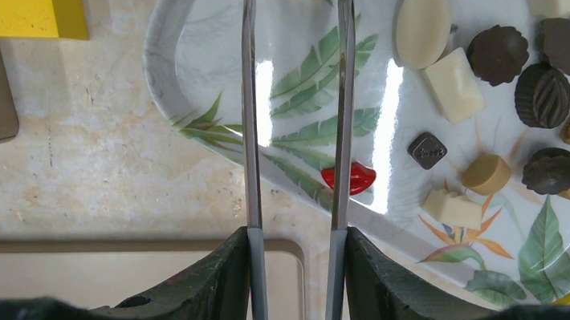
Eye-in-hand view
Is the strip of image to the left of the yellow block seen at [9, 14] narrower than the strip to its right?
yes
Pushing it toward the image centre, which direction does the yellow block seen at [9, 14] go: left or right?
right
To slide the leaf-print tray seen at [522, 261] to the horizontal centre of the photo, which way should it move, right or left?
left
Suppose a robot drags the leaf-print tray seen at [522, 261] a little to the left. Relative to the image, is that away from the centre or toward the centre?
toward the centre
